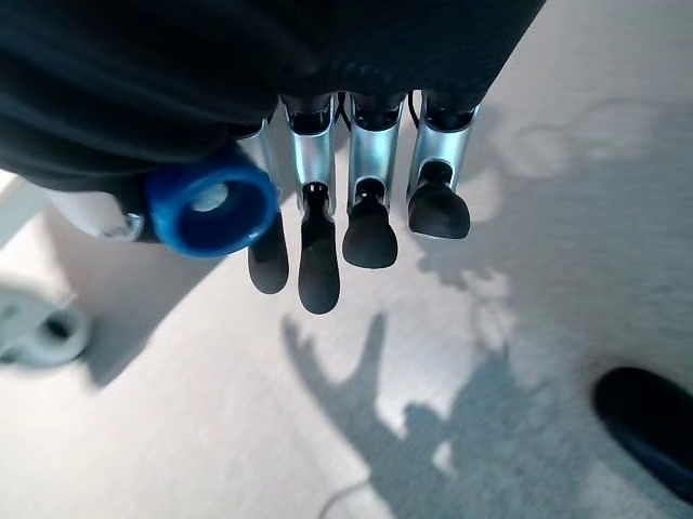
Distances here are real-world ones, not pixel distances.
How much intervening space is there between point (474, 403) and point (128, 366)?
0.43m

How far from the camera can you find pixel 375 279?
1.292 ft

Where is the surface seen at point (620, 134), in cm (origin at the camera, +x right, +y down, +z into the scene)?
(30.2, -14.7, 35.6)

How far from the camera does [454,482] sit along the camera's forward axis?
1.148 ft

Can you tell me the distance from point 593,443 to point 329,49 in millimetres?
412

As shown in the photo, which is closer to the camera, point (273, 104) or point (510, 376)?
point (273, 104)

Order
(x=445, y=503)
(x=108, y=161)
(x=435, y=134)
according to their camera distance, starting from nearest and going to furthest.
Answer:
(x=108, y=161), (x=435, y=134), (x=445, y=503)

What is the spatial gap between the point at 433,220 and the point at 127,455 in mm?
495

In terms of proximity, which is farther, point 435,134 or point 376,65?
point 435,134

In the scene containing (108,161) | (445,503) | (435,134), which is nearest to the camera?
(108,161)

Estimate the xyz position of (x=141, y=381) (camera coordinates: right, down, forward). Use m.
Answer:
(-0.245, 0.137, 0.448)

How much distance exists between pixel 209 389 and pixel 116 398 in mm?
140

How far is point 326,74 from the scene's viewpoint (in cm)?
6.9

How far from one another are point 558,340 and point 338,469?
26.7 cm

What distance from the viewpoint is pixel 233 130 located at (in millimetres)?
69

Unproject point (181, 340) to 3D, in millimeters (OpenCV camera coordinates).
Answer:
(-192, 83, 445)

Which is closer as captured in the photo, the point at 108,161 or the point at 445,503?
the point at 108,161

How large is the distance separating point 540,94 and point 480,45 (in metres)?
0.41

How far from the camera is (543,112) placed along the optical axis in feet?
1.25

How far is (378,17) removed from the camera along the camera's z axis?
65 millimetres

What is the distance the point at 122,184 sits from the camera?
0.227 feet

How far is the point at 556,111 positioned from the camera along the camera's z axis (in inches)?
14.85

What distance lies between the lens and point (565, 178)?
1.190 ft
